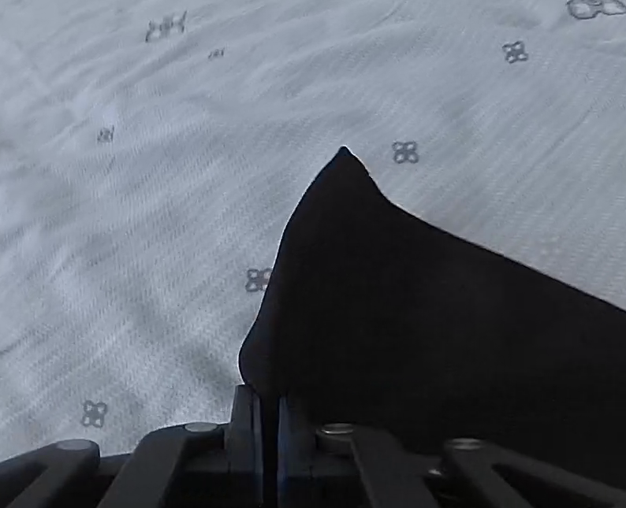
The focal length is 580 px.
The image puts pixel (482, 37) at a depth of 0.273 meters.
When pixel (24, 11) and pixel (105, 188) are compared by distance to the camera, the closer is pixel (105, 188).
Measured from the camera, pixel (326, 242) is 0.186 meters away.
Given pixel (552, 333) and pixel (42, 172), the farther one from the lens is pixel (42, 172).
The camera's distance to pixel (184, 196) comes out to 0.258 meters.
